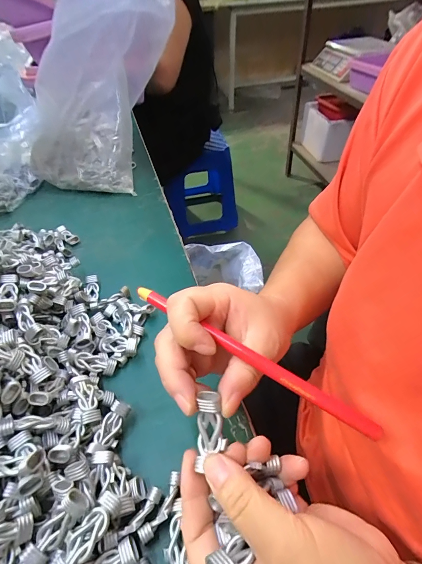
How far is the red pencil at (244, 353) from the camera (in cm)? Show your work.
Opposite edges: (137, 289), (381, 435)
True size across the line of sight ≈ 17.5 cm
Size in the image = sqrt((381 - 137)^2 + (435 - 289)^2) = 284 px
Focal length ≈ 310 px
Distance from the camera = focal length * true size / size in the image = 310 * 17.5 / 284 = 19.1 cm
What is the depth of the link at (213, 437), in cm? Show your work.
Opposite edges: (205, 390), (203, 473)
True size across the line of sight ≈ 4.8 cm
Size in the image = sqrt((205 - 203)^2 + (473 - 390)^2) = 83 px
Distance from the camera = focal length * true size / size in the image = 310 * 4.8 / 83 = 17.9 cm
